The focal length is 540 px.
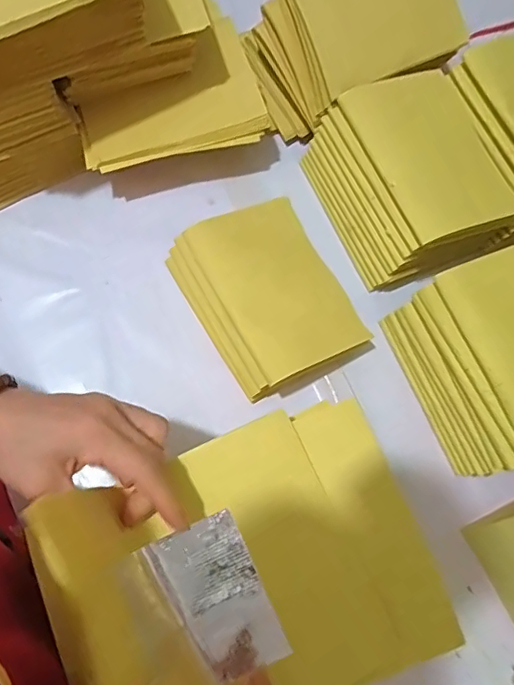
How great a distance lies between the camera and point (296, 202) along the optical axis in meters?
0.578

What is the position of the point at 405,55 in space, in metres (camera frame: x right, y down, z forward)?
(0.134, -0.268, 0.529)

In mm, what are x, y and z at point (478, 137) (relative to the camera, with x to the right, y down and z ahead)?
(192, -182, 511)

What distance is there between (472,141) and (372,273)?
14.0 cm

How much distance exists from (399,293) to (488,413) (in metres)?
0.154

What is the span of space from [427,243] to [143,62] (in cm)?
28.6

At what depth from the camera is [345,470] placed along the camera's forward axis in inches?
13.54

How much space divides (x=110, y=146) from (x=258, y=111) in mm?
139

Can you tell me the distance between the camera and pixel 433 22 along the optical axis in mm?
523

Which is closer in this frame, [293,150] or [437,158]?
[437,158]

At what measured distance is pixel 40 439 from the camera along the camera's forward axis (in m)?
0.271

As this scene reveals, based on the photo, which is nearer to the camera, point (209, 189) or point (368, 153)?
point (368, 153)

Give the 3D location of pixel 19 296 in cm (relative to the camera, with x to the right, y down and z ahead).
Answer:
(-23.5, -4.6, 50.6)

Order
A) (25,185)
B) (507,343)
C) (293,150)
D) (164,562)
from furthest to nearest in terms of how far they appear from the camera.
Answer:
(293,150)
(25,185)
(507,343)
(164,562)

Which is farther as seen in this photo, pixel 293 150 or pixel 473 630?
pixel 293 150

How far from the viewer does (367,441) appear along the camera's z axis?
0.352m

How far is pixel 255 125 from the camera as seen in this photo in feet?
1.663

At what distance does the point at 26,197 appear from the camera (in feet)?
1.719

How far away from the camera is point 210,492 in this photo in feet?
1.100

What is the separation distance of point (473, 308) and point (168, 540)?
0.998ft

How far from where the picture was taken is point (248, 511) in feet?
1.102

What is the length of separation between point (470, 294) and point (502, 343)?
0.046 m

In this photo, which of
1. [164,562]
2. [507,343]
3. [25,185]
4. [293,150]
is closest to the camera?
[164,562]
